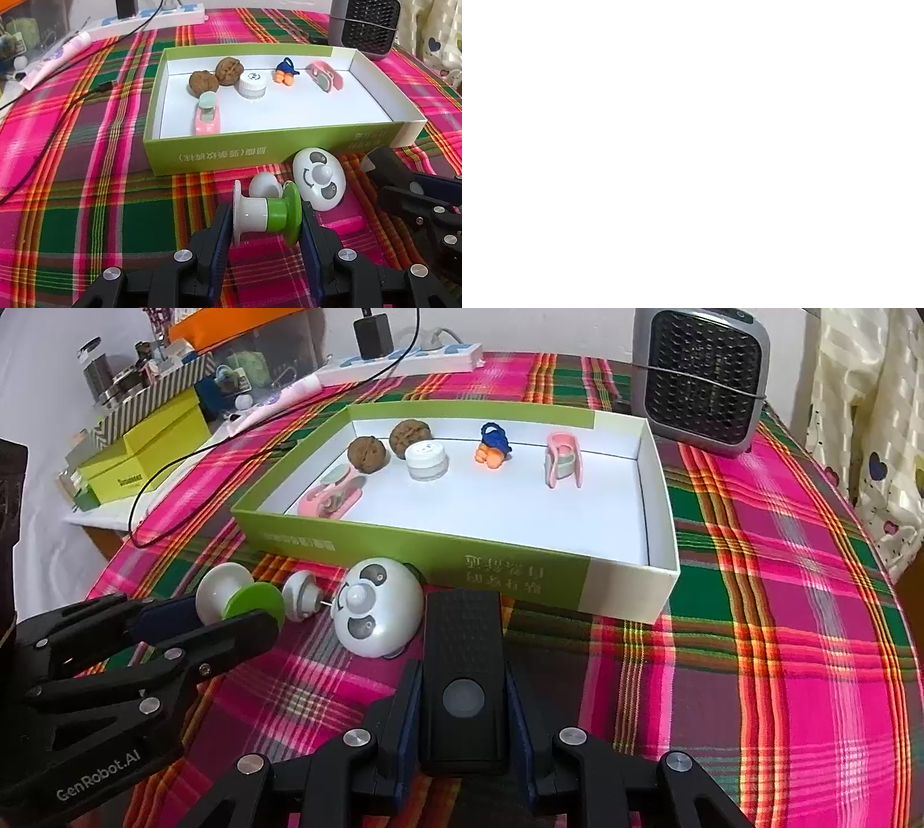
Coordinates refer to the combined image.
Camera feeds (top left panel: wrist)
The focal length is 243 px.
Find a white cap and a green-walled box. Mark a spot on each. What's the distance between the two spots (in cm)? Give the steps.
White cap: pixel (251, 85), depth ~ 22.5 cm
Green-walled box: pixel (224, 155), depth ~ 16.2 cm
Offset across the image ~ 6.7 cm
Depth offset = 22.5 - 16.2 = 6.3 cm
Straight-line distance = sqrt(offset across the image**2 + depth offset**2) = sqrt(6.7**2 + 6.3**2) = 9.2 cm
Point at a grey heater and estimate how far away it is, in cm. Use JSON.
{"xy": [366, 18], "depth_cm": 29.8}
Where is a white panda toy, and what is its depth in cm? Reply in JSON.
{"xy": [319, 179], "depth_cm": 15.3}
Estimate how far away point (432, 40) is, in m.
0.597
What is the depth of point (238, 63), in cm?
24.0
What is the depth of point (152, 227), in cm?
13.7
